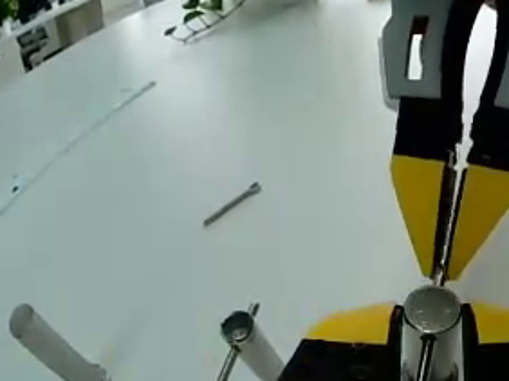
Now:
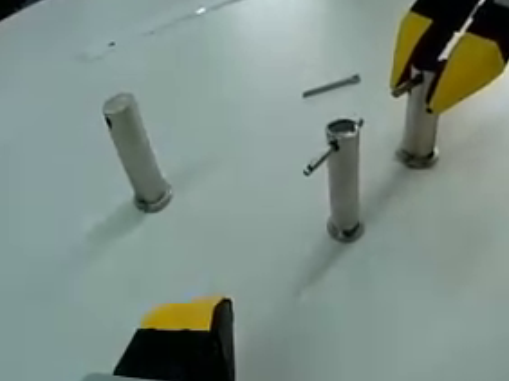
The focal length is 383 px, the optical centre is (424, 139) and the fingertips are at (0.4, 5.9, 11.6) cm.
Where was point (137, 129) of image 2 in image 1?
[47, 335]
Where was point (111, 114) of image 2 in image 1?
[17, 332]
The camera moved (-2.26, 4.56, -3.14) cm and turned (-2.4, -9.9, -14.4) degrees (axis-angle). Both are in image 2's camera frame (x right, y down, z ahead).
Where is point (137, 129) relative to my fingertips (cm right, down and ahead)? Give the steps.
Same point in image 1: (47, 335)
Lens distortion: too large to triangulate
Depth ≈ 15.0 cm
Right of the camera ≈ -14.2 cm
Down from the camera ≈ -0.5 cm
From the fingertips = (right, down, depth) − fingertips = (-14.2, -0.5, 15.0) − (0.4, 5.9, 11.6) = (-14.6, -6.4, 3.4) cm
Between the fingers? no
